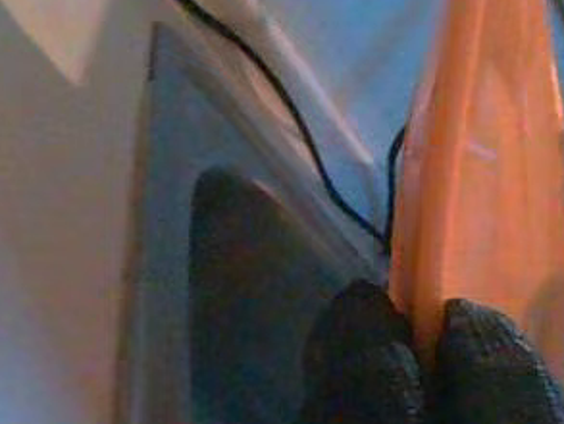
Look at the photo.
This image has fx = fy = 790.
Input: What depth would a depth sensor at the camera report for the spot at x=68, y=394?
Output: 186 mm
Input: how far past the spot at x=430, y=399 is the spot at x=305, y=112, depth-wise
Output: 469 mm
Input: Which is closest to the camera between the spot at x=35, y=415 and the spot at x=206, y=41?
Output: The spot at x=35, y=415
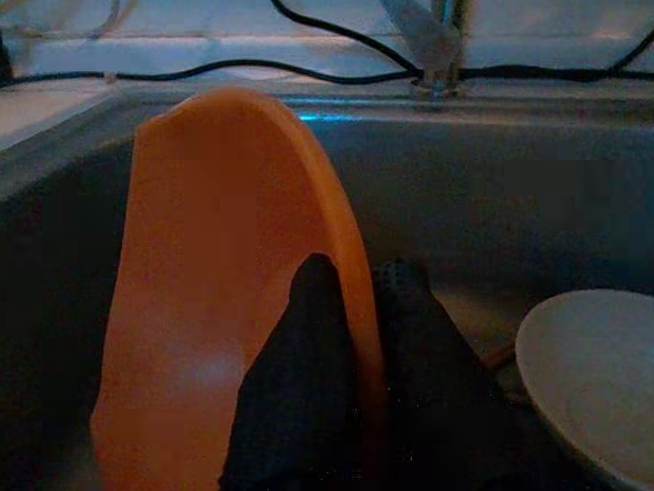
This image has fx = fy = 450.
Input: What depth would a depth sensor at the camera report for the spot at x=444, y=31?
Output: 321 mm
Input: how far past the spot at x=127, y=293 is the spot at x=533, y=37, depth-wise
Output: 168 mm
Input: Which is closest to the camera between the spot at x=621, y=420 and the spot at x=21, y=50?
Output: The spot at x=621, y=420
